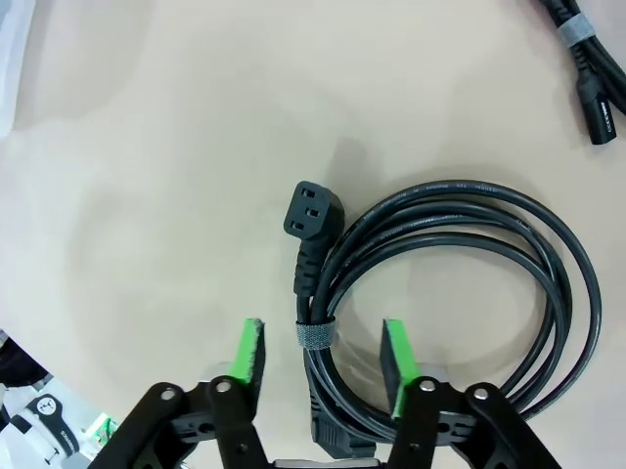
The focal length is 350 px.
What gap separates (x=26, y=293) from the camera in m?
0.30

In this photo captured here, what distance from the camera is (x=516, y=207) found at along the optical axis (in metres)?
0.15

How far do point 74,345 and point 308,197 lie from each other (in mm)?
316

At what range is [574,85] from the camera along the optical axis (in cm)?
12.4

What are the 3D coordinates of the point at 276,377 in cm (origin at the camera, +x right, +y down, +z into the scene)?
(-2.6, 9.3, 22.7)

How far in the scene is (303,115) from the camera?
166mm

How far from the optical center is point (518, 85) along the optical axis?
13.4cm

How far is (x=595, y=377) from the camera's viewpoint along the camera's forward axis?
167mm

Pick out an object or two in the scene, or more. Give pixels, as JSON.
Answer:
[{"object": "coiled cable", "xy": [562, 264]}]

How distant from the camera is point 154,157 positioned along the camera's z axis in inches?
7.70

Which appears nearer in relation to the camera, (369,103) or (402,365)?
(402,365)

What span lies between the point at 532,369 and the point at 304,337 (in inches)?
5.56

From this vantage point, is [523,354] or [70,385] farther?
[70,385]

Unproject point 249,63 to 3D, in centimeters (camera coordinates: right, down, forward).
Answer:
(-3.3, -9.1, 16.3)

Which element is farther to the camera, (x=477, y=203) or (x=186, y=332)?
(x=186, y=332)

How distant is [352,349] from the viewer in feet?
0.67

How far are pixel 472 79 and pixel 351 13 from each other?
0.07m

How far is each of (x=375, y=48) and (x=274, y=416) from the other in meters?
0.25
